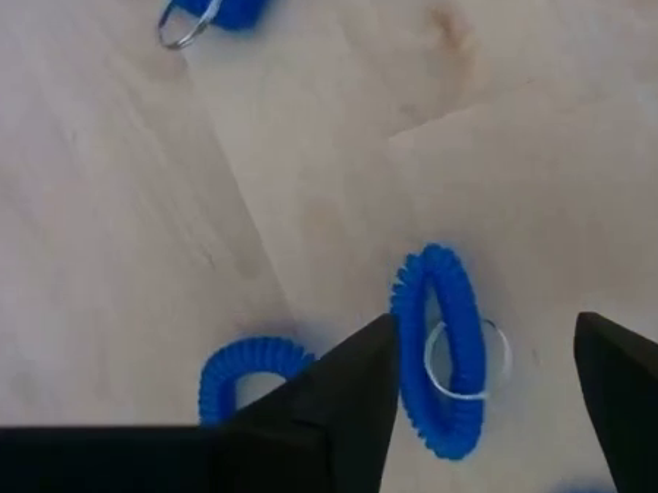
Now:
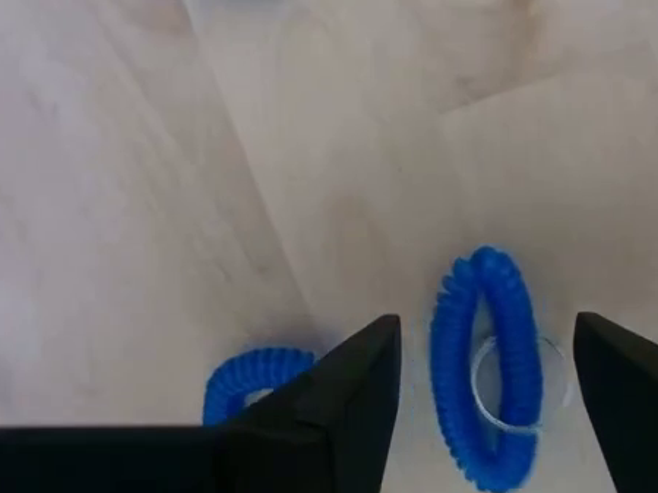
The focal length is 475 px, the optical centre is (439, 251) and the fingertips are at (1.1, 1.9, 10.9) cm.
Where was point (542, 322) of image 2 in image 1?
[483, 306]
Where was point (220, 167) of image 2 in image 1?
[209, 181]
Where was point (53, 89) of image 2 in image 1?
[71, 122]
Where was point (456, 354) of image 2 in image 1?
[413, 336]
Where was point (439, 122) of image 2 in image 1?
[388, 142]
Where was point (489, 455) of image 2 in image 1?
[445, 425]
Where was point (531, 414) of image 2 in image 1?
[477, 385]
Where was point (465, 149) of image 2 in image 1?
[411, 164]
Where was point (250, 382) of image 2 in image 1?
[239, 368]
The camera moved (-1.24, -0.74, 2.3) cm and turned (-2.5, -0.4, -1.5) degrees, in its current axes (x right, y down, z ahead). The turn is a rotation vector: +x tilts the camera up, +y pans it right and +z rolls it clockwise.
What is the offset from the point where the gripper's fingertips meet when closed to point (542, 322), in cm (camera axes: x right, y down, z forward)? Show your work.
In image 1: (483, 306)
Lens distortion: small
Without the rotation = (483, 306) rotated by (2.5, 0.4, 1.5) degrees = (485, 286)
Parallax in x = 485 - 542 = -57 px
Pixels from centre = 485 - 439 = 46 px
Depth = (focal length * move right - pixels from centre * move ahead) / parallax = (475 * (-1.24) - 46 * 2.3) / (-57) = (-589 - 105.8) / (-57) = -694.8 / (-57) = 12.2 cm
Right of the camera = (x - centre x) * depth / focal length = (542 - 439) * 12.2 / 475 = 2.6 cm
Down from the camera = (y - centre y) * depth / focal length = (322 - 251) * 12.2 / 475 = 1.8 cm
From the fingertips = (right, down, depth) - fingertips = (2.6, 1.8, 12.2) - (1.1, 1.9, 10.9) = (1.5, -0.1, 1.3) cm
If I closed now, would that point be between the fingertips? maybe
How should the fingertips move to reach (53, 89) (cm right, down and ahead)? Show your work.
In image 1: (71, 122)
Lens distortion: small
Without the rotation = (71, 122) rotated by (2.5, 0.4, 1.5) degrees = (75, 91)
Parallax in x = 75 - 53 = 22 px
Pixels from centre = 75 - 439 = -364 px
Depth = (focal length * move right - pixels from centre * move ahead) / parallax = (475 * (-1.24) - (-364) * 2.3) / 22 = (-589 - (-837.2)) / 22 = 248.2 / 22 = 11.3 cm
Right of the camera = (x - centre x) * depth / focal length = (53 - 439) * 11.3 / 475 = -9.2 cm
Down from the camera = (y - centre y) * depth / focal length = (89 - 251) * 11.3 / 475 = -3.9 cm
From the fingertips = (right, down, depth) - fingertips = (-9.2, -3.9, 11.3) - (1.1, 1.9, 10.9) = (-10.3, -5.8, 0.4) cm
If I closed now, would that point be between the fingertips? no
